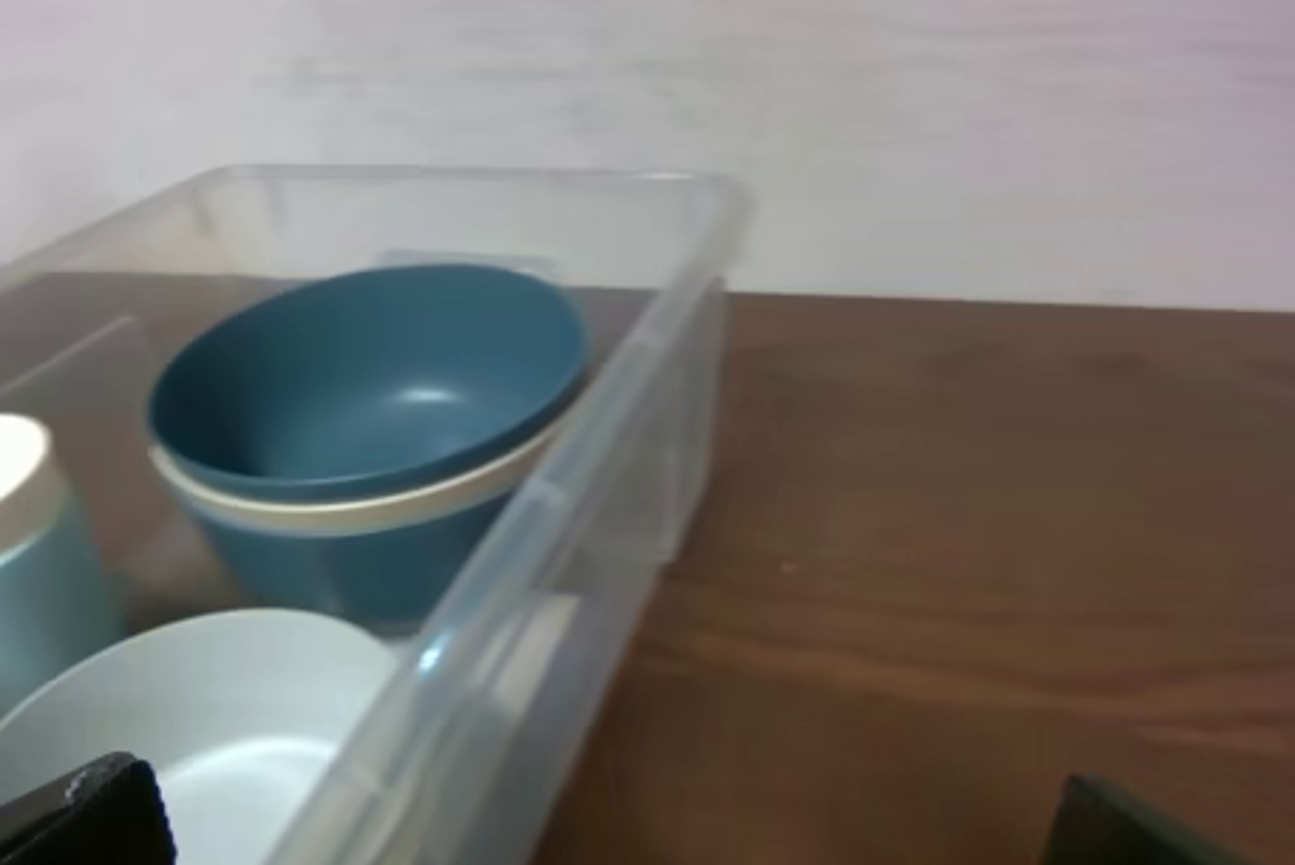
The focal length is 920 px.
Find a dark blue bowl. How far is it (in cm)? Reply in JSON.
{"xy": [389, 372], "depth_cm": 42.5}
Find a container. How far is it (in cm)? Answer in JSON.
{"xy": [43, 341], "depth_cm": 37.0}
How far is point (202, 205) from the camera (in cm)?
43.6
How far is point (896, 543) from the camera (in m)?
0.391
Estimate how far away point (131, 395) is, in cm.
41.0
